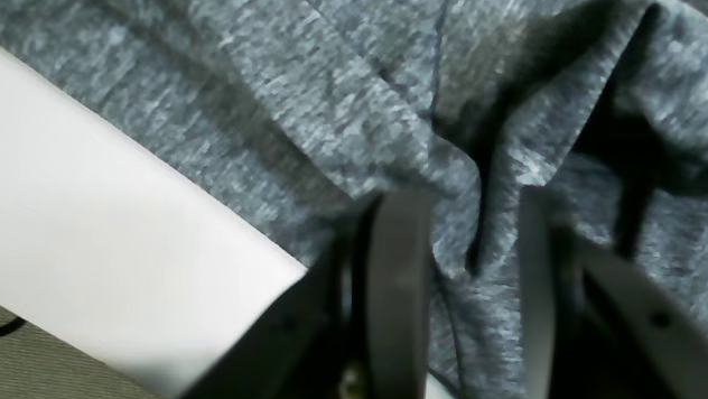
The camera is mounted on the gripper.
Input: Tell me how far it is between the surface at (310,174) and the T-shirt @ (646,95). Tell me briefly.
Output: I get 10.5 centimetres.
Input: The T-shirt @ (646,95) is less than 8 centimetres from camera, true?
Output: No
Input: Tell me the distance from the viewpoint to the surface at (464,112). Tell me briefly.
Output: Depth: 18.3 centimetres.
